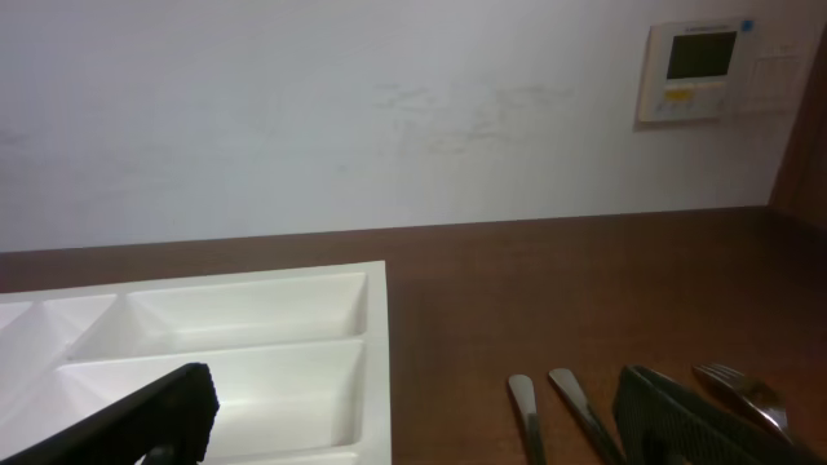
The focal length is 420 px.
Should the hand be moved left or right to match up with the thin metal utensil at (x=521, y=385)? Right
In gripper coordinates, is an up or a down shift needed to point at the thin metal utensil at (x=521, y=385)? Down
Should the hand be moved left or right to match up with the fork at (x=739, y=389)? Right
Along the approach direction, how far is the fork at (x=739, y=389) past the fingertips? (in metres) Approx. 0.165 m
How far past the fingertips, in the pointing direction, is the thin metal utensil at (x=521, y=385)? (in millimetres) Approx. 187 mm
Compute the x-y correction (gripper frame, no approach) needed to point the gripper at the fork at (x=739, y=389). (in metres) Right 0.248 m, down 0.168 m
